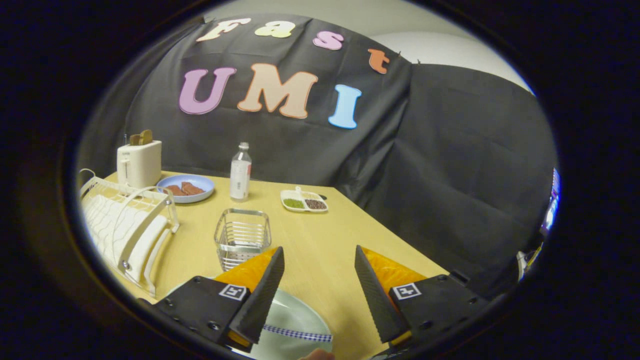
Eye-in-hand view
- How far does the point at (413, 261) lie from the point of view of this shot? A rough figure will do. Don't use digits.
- three hundred forty-one millimetres
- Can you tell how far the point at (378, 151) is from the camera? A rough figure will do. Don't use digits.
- one thousand fifteen millimetres
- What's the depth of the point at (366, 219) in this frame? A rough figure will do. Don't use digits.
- five hundred eighty-eight millimetres
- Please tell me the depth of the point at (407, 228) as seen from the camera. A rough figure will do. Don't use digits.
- eight hundred sixty-two millimetres
